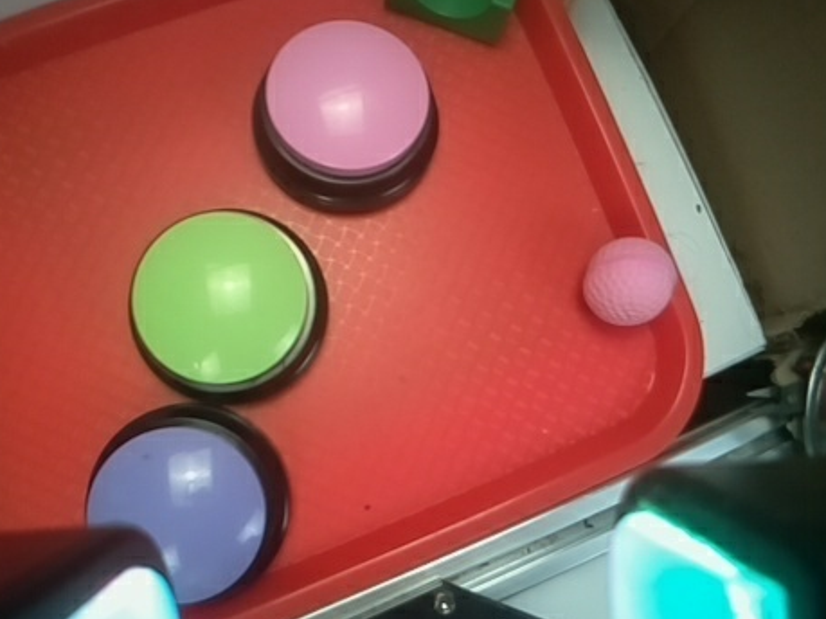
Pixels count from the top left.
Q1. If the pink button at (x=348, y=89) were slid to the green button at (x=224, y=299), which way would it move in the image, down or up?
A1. down

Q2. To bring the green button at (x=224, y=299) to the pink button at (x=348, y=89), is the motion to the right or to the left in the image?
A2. right

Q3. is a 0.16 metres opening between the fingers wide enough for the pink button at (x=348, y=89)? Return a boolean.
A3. True

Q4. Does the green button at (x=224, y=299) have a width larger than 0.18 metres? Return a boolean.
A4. False

